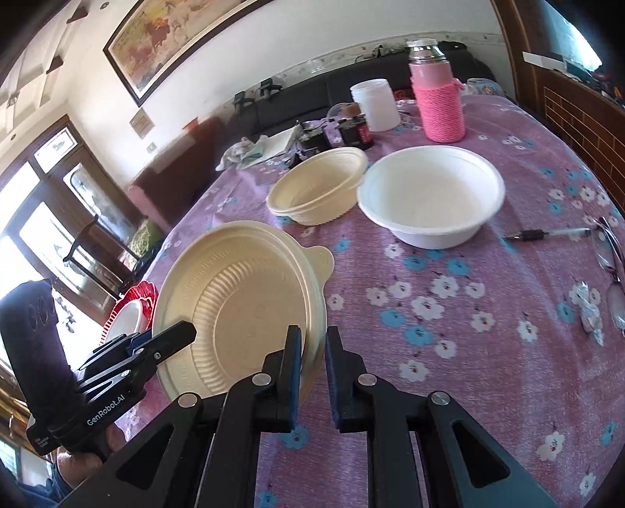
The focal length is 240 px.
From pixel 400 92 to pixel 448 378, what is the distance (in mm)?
1362

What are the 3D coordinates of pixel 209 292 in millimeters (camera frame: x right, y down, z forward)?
(-83, 19, 187)

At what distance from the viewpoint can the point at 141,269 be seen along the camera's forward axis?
50.88 inches

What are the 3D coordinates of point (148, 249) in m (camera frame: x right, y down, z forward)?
(-1.149, -0.149, 1.435)

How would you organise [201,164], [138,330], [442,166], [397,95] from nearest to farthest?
1. [442,166]
2. [138,330]
3. [397,95]
4. [201,164]

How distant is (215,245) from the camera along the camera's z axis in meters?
0.177

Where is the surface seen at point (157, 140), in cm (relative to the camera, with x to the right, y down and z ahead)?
(-161.7, -138.8, 190.9)

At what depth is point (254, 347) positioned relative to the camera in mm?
165

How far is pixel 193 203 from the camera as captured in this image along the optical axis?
4.739ft

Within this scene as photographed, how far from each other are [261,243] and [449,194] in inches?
8.70

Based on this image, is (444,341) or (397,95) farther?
(397,95)

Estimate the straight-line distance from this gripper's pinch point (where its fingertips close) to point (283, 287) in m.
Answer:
0.046

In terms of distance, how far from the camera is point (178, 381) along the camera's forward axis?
150mm

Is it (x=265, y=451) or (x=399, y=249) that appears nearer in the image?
(x=265, y=451)

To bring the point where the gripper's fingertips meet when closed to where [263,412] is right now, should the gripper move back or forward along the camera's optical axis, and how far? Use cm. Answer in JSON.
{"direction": "back", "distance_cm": 6.3}

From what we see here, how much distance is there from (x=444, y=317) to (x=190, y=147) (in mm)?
1809

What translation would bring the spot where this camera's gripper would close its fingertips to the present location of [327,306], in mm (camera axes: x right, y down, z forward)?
(17, -1, 101)

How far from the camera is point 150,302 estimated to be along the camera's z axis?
12.35 inches

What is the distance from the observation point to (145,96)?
1.457 meters

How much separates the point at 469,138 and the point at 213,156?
176.0 cm

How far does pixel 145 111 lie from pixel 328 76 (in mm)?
1892

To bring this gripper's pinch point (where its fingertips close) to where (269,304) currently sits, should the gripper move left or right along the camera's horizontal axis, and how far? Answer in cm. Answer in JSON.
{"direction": "left", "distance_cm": 2.9}

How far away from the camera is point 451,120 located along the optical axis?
0.284 metres

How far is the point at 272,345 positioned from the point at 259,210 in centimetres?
30.1

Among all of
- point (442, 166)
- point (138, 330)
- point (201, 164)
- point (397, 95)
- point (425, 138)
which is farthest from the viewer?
point (201, 164)

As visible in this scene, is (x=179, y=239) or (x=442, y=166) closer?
(x=442, y=166)

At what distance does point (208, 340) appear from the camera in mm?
178
